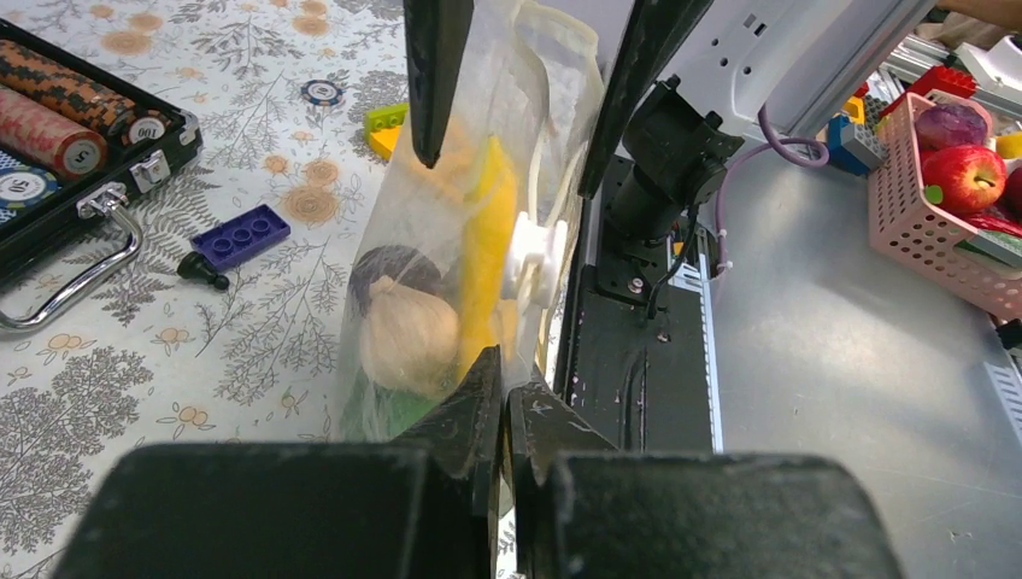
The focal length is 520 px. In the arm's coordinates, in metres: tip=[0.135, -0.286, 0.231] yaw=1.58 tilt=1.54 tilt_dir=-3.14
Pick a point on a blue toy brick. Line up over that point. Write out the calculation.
Blue toy brick: at (240, 232)
Going straight down, the gripper lands at: (419, 540)
Offset right in the picture ≈ -0.164 m
Offset up in the picture ≈ 0.205 m
Picture right, in the arm's axes = (cos(yaw), sin(yaw)) = (cos(1.58), sin(1.58)) = (-0.009, 1.000)
Picture up, in the arm's axes = (-sin(yaw), cos(yaw)) = (-1.000, -0.009)
Move = offset right × picture right + offset up × picture up = -0.164 × (-0.009, 1.000) + 0.205 × (-1.000, -0.009) = (-0.204, -0.166) m
New position = tip + move = (0.135, -0.286) + (-0.204, -0.166) = (-0.069, -0.452) m
Length of the move = √((-0.204)² + (-0.166)²) = 0.263 m
Lined up before the move (within 0.02 m)? 0.263 ≥ 0.02, so no
